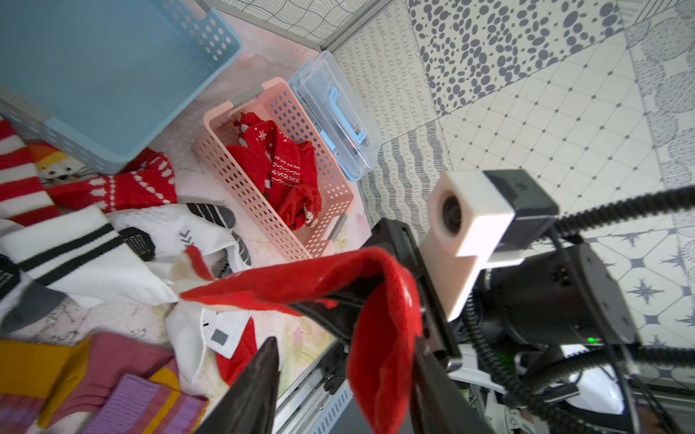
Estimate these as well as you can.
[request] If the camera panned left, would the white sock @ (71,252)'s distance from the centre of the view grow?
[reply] No.
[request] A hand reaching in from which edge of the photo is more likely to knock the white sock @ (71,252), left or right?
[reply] Left.
